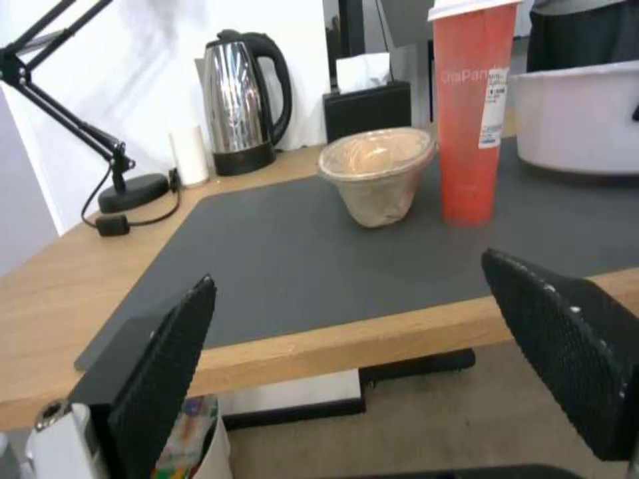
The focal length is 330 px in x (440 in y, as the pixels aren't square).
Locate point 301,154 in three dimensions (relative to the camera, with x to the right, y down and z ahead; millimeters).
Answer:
(-51, -174, 842)

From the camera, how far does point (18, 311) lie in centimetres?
40.6

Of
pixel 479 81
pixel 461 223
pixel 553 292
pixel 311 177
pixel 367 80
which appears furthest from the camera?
pixel 367 80

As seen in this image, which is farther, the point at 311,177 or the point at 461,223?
the point at 311,177

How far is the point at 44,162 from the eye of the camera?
91.8 centimetres

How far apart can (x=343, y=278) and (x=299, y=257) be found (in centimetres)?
7.2

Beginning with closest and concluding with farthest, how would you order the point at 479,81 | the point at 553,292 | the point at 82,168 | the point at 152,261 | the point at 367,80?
the point at 553,292 < the point at 479,81 < the point at 152,261 < the point at 367,80 < the point at 82,168

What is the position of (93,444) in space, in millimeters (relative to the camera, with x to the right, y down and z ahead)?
(-44, 29, 63)

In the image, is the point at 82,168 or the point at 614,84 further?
the point at 82,168

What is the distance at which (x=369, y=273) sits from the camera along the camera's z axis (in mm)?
338

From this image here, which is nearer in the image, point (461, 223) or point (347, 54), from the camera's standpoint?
point (461, 223)

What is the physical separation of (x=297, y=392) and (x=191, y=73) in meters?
0.927

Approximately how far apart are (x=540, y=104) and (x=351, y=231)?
0.856 feet

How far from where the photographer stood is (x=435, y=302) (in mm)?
284

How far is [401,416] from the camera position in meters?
1.227

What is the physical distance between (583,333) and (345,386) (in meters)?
1.277

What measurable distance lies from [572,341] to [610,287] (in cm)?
24.9

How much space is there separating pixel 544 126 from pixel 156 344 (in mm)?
477

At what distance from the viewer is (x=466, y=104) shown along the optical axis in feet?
1.093

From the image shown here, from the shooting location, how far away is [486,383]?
50.95 inches

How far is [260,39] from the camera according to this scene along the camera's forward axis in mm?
749

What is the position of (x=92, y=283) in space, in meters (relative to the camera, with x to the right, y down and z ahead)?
(-0.304, 0.039, 0.431)

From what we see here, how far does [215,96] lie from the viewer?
725 millimetres
